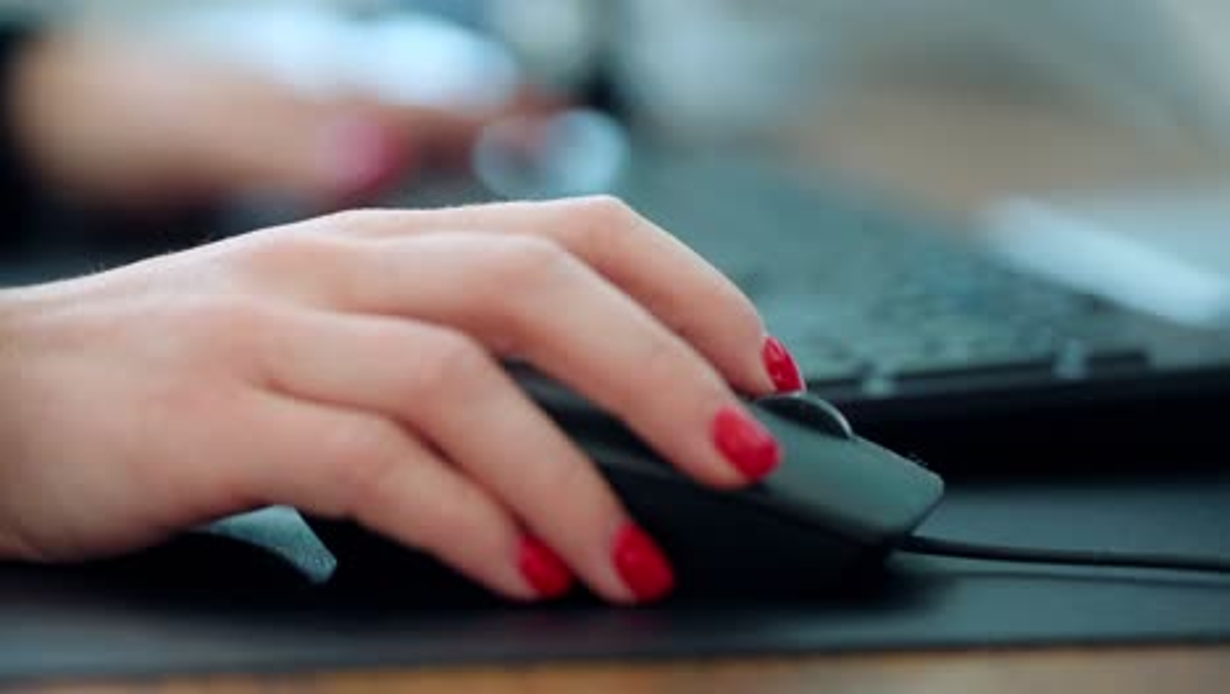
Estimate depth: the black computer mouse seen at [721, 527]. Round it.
Maybe 50 cm.
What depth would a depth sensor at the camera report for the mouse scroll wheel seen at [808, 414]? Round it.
The camera is 52 cm from the mouse scroll wheel seen at [808, 414].
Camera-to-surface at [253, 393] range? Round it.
Somewhere near 52 cm.
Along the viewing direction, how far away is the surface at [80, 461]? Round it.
It's roughly 53 cm from the lens.
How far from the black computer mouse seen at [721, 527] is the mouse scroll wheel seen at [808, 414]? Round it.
I'd say 3 cm.
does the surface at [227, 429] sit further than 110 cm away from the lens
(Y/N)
N.
